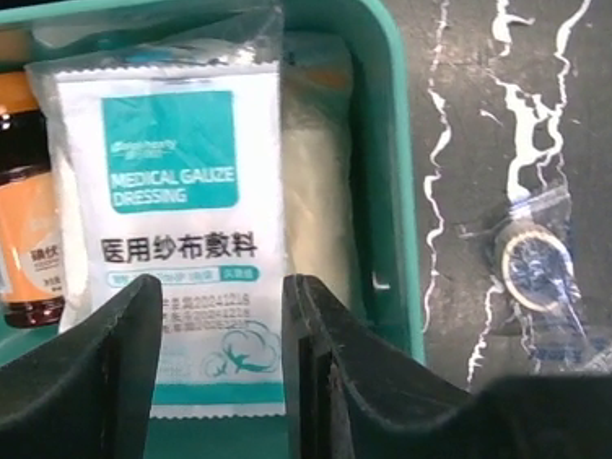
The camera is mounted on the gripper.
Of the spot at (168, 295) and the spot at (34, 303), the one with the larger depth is the spot at (34, 303).
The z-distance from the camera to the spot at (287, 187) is 22 cm.
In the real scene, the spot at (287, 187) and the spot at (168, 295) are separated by 6 cm, point to point.
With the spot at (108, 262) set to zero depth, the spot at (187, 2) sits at -3 cm.
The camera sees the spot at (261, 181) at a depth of 18 cm.
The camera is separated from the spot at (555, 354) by 30 cm.
